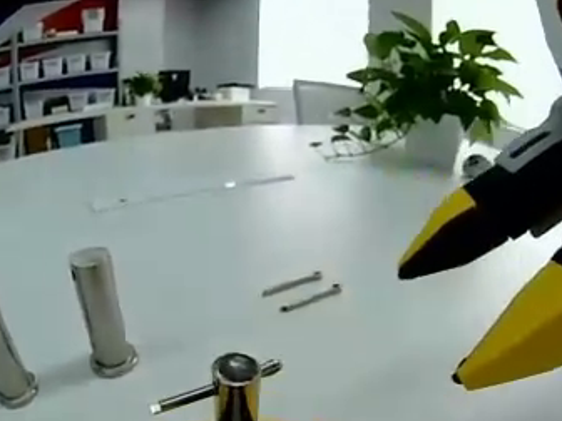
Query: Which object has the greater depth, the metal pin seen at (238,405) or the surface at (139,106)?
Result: surface at (139,106)
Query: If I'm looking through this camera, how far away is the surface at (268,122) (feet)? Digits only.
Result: 11.4
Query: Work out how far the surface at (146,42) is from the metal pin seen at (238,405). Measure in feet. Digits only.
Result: 18.9
